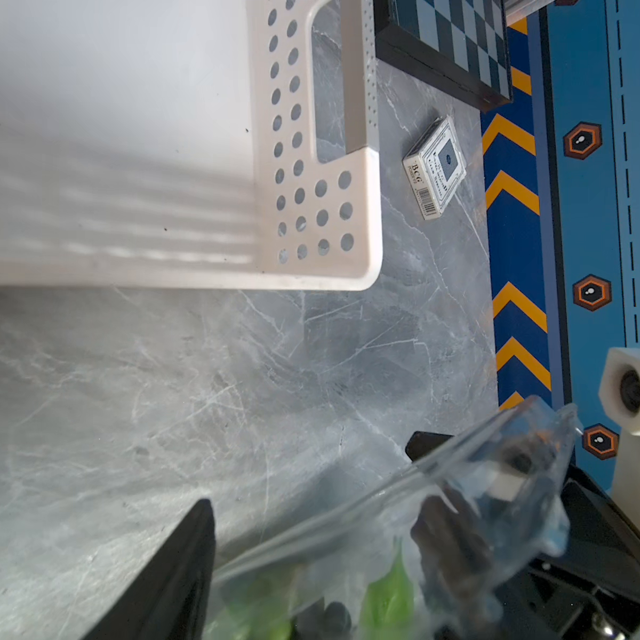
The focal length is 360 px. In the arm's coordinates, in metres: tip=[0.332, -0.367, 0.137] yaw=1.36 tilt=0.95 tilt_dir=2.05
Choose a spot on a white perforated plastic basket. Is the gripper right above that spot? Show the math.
White perforated plastic basket: pixel (49, 141)
Going straight down, the gripper lands at: (146, 440)
Offset right in the picture ≈ -0.044 m
Offset up in the picture ≈ 0.123 m
Picture right, in the arm's axes = (cos(yaw), sin(yaw)) = (cos(1.36), sin(1.36)) = (0.209, 0.978)
Picture up, in the arm's axes = (-sin(yaw), cos(yaw)) = (-0.978, 0.209)
Move = offset right * picture right + offset up * picture up = -0.044 * (0.209, 0.978) + 0.123 * (-0.978, 0.209) = (-0.129, -0.017) m
Goal = tip + move = (0.332, -0.367) + (-0.129, -0.017) = (0.203, -0.384) m
Length of the move = sqrt((-0.129)^2 + (-0.017)^2) = 0.130 m
Lined up (within 0.02 m)? 0.130 >= 0.02, so no
